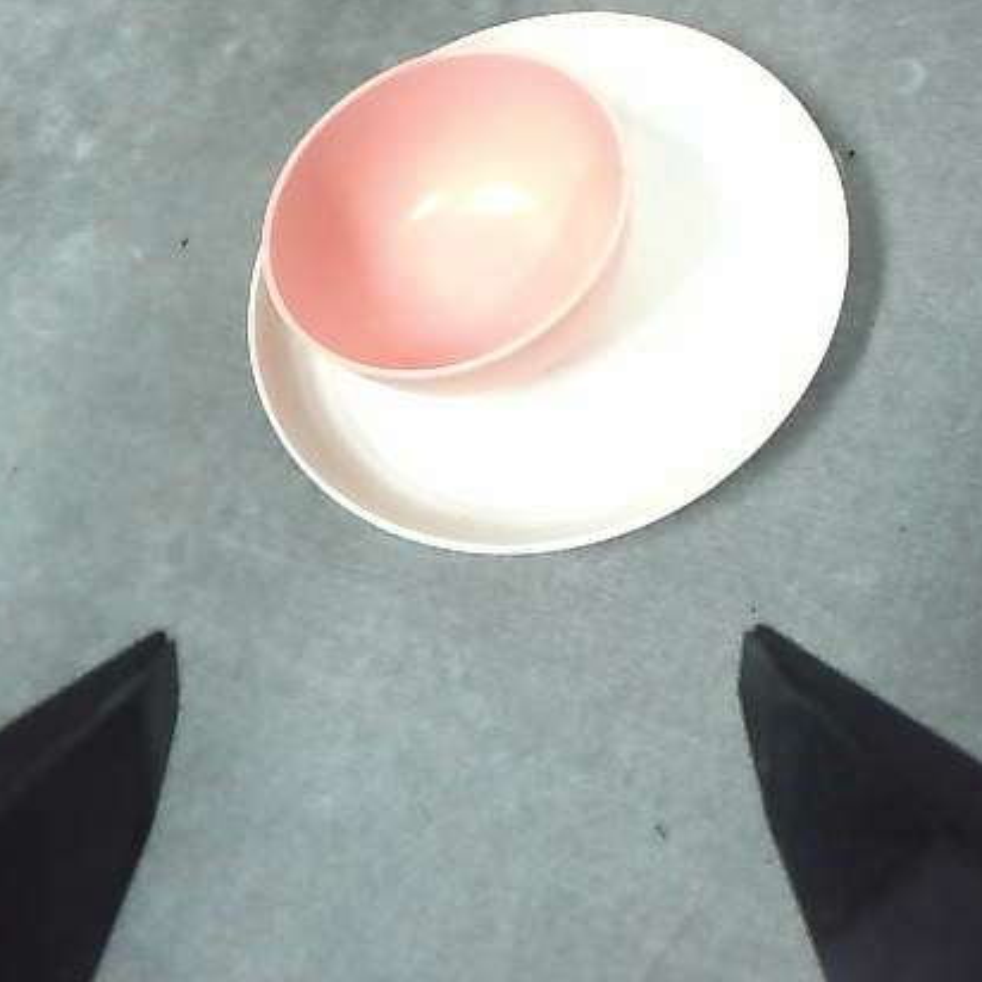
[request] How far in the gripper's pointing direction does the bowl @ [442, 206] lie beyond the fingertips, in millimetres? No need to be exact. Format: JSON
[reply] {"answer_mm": 293}
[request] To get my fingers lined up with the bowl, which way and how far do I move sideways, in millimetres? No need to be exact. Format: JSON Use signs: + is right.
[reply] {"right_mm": -5}
